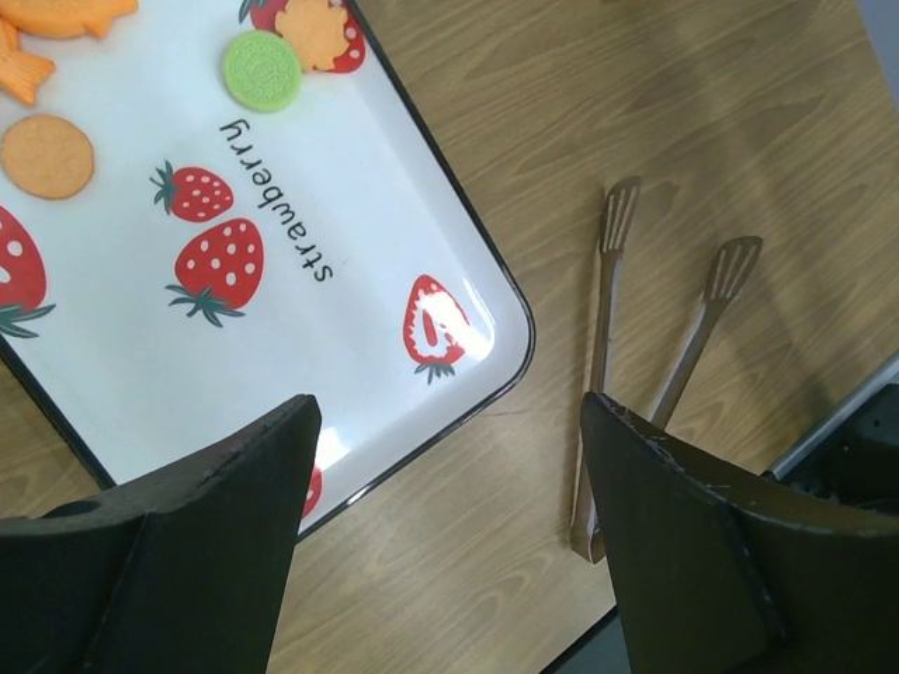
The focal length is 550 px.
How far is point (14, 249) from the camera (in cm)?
28.7
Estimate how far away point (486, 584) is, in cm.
37.7
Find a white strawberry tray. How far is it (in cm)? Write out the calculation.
Pixel: (347, 281)
Edge pixels: (99, 41), (360, 495)
Span in pixels = √((360 − 99)² + (495 − 41)²) = 524 px
True span ≈ 29.6 cm
Depth = focal length × true span ÷ span in pixels = 550 × 29.6 ÷ 524 = 31.1 cm
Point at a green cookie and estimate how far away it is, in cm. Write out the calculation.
Pixel: (260, 66)
Edge pixels: (261, 31), (261, 111)
Span in pixels = 111 − 31 = 80 px
True span ≈ 4.4 cm
Depth = focal length × true span ÷ span in pixels = 550 × 4.4 ÷ 80 = 30.2 cm
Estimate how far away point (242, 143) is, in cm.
32.4
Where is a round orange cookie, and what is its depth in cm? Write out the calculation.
Pixel: (45, 150)
Edge pixels: (47, 115), (47, 198)
Span in pixels = 198 − 115 = 83 px
True span ≈ 4.4 cm
Depth = focal length × true span ÷ span in pixels = 550 × 4.4 ÷ 83 = 29.2 cm
